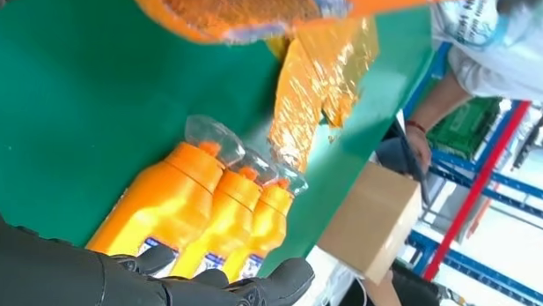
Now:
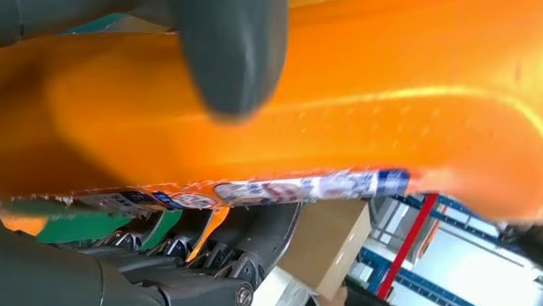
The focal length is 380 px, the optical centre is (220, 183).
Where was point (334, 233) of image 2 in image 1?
[383, 216]
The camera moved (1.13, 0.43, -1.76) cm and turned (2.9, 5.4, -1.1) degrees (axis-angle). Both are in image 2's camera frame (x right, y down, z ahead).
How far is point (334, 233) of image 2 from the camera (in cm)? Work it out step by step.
Same point in image 1: (383, 216)
Lens distortion: small
Without the rotation = (383, 216) rotated by (-2.9, -5.4, 1.1) degrees = (342, 237)
Shift in x = 342 − 334 = 8 px, too small to triangulate
Depth ≈ 78.9 cm
